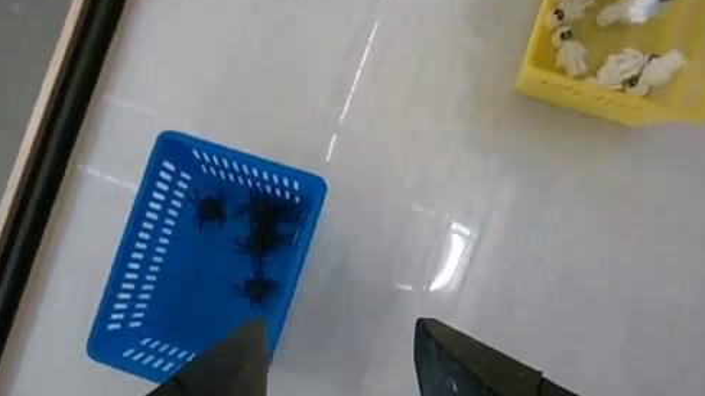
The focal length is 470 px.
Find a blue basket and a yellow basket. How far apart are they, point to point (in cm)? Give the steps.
Blue basket: at (172, 308), depth ≈ 34.5 cm
Yellow basket: at (695, 28), depth ≈ 30.6 cm
Offset across the image ≈ 40.2 cm
Depth offset = 34.5 - 30.6 = 3.9 cm
Total distance = sqrt(offset across the image^2 + depth offset^2) = sqrt(40.2^2 + 3.9^2) = 40.4 cm
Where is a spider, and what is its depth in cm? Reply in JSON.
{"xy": [211, 205], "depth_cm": 34.4}
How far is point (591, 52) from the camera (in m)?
0.331
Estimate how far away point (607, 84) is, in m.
0.320
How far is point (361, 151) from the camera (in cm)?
34.5
